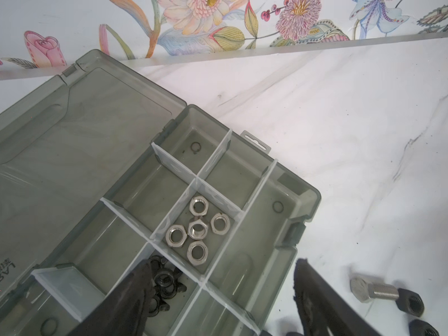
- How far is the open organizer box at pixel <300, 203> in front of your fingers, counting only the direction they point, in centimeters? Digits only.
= 14.4
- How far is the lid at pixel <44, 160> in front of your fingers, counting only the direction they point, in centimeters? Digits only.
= 16.4
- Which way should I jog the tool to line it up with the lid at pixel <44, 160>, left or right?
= left
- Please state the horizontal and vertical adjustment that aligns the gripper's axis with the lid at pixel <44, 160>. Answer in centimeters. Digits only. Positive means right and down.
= [-23.1, 2.0]
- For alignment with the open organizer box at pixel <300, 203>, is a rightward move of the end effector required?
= yep
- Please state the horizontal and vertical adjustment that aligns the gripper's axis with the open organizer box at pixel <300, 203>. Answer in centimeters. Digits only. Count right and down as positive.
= [10.7, 7.3]
